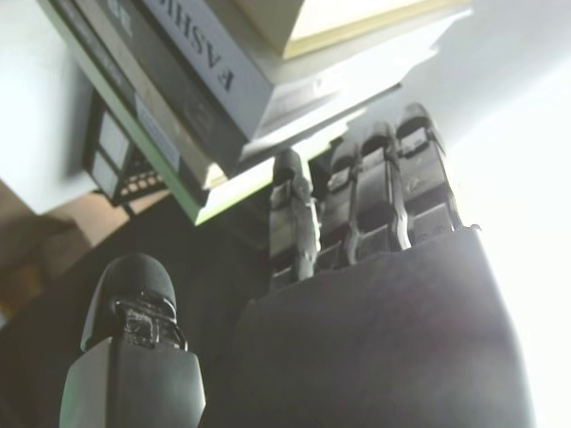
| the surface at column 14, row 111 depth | 39.5 cm |
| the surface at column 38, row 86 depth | 38.7 cm |
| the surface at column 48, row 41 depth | 34.9 cm |
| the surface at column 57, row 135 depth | 47.1 cm |
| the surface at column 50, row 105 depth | 42.0 cm |
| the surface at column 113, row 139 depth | 45.9 cm |
